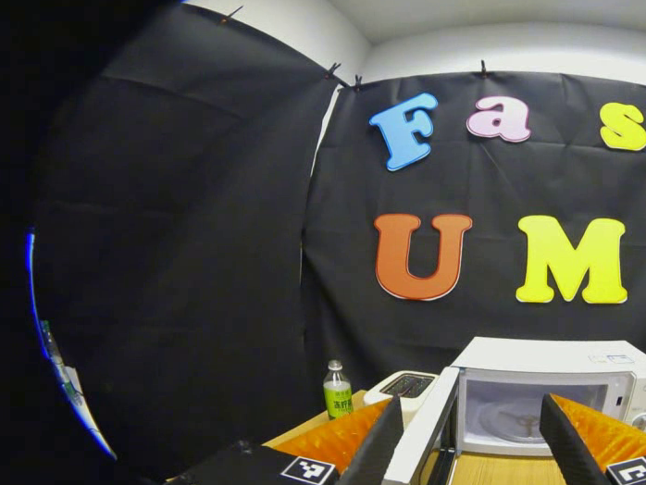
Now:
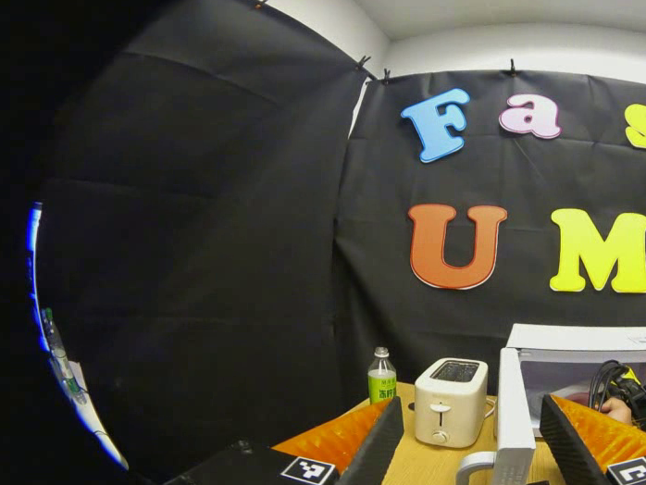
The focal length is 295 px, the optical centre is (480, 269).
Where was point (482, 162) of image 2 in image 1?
[449, 169]
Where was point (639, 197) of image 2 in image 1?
[614, 202]
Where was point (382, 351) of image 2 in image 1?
[335, 364]
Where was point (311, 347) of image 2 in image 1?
[283, 356]
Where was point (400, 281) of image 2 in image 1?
[366, 292]
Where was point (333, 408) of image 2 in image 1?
[305, 415]
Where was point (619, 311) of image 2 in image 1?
[590, 322]
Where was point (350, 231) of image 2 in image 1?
[318, 242]
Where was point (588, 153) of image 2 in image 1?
[559, 156]
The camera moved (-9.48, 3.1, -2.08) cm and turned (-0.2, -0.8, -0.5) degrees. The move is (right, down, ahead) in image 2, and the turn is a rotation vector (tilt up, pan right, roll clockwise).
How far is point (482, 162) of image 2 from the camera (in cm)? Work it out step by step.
Match in image 1: (449, 169)
Lens distortion: too large to triangulate
Depth ≈ 93.1 cm
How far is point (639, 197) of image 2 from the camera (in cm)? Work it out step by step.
Match in image 1: (614, 202)
Lens distortion: too large to triangulate
Depth ≈ 86.9 cm
